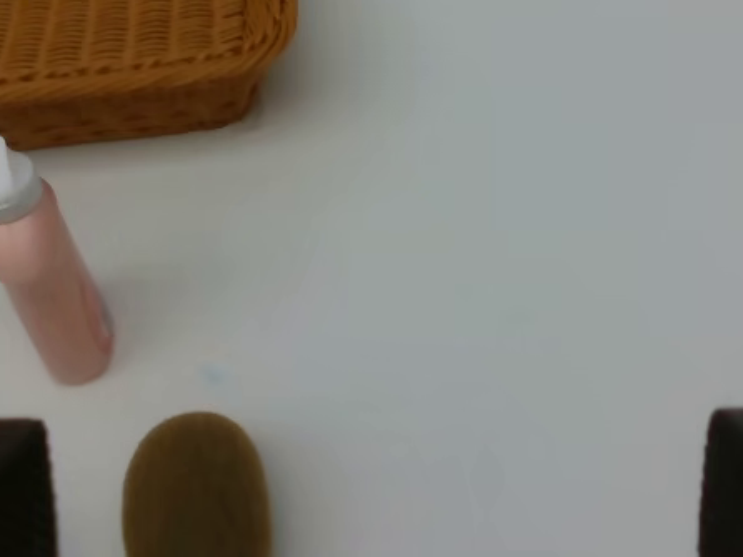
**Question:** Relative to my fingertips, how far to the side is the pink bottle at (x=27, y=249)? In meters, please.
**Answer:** 0.12 m left, approximately.

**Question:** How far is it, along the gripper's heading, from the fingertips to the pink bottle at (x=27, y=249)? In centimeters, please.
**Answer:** I'd say 24 cm.

